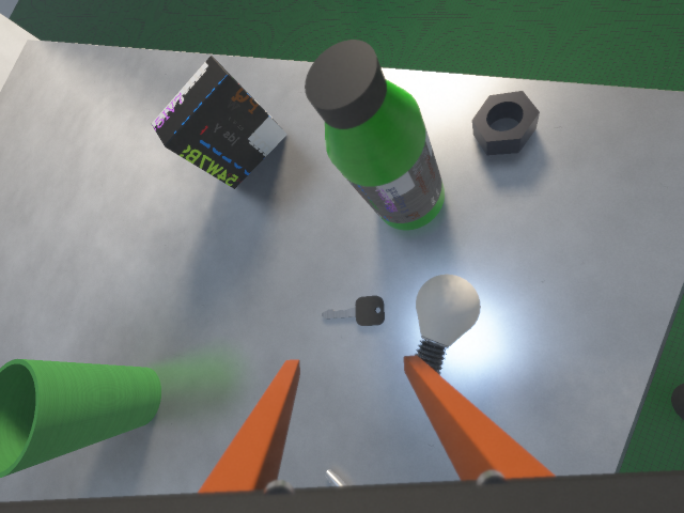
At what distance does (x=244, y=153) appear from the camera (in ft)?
0.92

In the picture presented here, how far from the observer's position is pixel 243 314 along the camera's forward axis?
26.7 centimetres

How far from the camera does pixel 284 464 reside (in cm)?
22.5

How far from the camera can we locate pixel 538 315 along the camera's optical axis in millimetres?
187

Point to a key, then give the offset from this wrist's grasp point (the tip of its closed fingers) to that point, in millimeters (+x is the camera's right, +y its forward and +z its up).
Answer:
[361,311], offset (9, 75, 12)

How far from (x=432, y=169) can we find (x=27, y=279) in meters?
0.49

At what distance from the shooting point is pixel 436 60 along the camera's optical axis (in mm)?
1152

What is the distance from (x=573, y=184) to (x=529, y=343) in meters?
0.10

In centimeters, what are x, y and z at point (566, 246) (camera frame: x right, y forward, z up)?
(12.7, 18.9, 0.6)

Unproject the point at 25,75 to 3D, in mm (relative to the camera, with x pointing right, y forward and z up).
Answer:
(-530, 562, 303)

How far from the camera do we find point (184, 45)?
1795 mm

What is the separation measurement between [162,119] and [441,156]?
0.20 metres

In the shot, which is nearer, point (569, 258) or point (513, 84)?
point (569, 258)

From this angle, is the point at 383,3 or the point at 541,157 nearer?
the point at 541,157

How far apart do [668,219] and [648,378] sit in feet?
0.27

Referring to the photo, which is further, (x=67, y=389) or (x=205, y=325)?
(x=205, y=325)

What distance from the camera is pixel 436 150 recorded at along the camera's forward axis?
0.769 ft

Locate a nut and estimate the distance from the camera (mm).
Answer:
(503,110), 213 mm

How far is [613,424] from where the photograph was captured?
163mm

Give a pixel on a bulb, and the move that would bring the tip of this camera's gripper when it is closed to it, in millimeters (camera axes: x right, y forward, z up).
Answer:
(445, 315), offset (49, 24, 18)

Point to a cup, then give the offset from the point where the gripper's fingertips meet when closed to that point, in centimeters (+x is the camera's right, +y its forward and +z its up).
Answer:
[68,407], offset (-17.8, 6.3, -4.7)

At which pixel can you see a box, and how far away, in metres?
[218, 125], 0.250 metres

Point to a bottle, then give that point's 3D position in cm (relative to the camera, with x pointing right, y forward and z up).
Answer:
[375,135], at (1.4, 14.0, 5.0)
